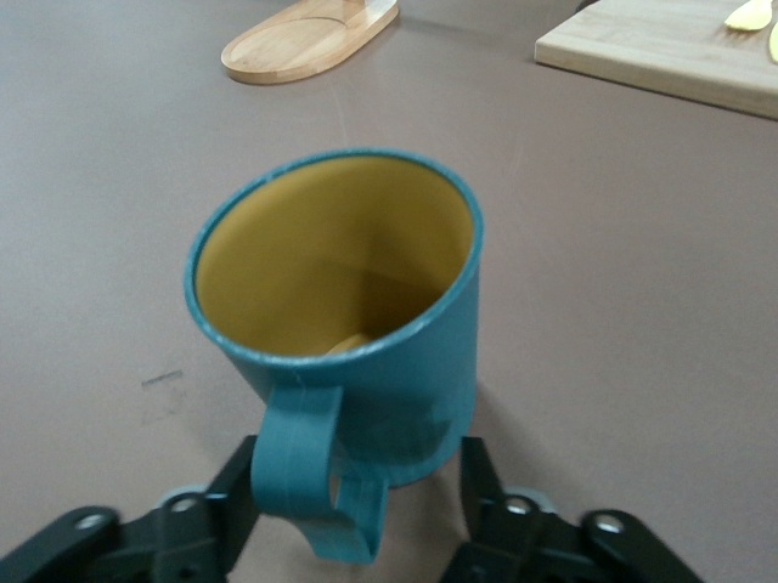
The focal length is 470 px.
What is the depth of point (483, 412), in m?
0.193
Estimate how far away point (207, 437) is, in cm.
20.3
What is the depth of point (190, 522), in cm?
10.7
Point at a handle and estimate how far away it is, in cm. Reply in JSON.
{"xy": [293, 450], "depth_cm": 10.2}
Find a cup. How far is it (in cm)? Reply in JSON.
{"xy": [331, 279], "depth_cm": 19.5}
